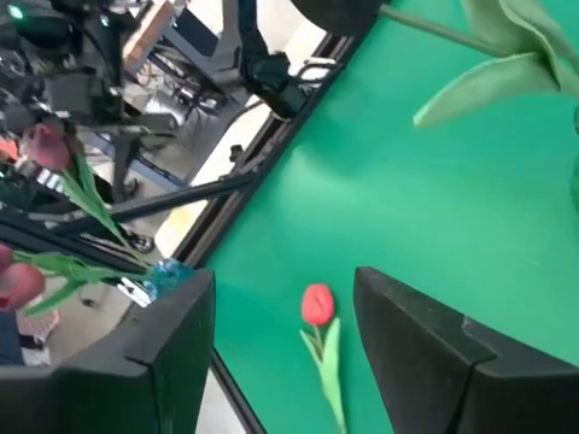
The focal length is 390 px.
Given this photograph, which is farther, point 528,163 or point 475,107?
point 528,163

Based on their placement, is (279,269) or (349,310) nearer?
(349,310)

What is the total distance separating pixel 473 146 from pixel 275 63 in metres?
0.290

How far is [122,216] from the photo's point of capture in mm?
515

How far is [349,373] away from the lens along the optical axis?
15.86 inches

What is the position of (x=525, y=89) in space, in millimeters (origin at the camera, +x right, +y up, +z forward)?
(105, 57, 185)

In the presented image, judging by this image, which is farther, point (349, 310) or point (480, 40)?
point (349, 310)

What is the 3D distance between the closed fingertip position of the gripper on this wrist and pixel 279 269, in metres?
0.417

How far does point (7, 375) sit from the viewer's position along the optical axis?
0.104 feet

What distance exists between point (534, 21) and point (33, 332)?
3005mm

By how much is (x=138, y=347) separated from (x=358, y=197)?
0.452m

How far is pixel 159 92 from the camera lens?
2.680 meters

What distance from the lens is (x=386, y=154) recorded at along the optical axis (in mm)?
498

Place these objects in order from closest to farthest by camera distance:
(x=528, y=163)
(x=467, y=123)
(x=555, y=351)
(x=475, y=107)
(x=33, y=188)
(x=475, y=107) → (x=555, y=351) → (x=528, y=163) → (x=467, y=123) → (x=33, y=188)

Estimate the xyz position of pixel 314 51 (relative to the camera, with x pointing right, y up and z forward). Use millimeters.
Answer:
(41, 286, 680)

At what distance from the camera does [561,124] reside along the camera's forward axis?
38.4cm

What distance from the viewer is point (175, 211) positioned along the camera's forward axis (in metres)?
0.731

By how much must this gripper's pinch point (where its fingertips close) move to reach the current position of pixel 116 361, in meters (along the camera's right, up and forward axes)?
(-0.025, -0.003, -0.055)

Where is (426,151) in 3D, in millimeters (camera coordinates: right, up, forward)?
(155, 75, 463)

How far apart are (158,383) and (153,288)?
1.691ft

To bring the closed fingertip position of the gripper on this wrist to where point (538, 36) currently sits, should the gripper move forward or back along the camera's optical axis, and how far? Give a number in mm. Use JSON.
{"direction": "forward", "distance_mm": 70}

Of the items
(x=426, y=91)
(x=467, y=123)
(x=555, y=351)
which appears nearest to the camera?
(x=555, y=351)

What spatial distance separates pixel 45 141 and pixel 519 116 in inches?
19.47

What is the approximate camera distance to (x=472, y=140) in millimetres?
434

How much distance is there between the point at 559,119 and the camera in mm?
387

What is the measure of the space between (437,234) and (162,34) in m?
1.691

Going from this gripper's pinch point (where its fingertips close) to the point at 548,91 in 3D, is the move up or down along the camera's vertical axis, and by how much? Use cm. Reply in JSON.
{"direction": "up", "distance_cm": 7.7}
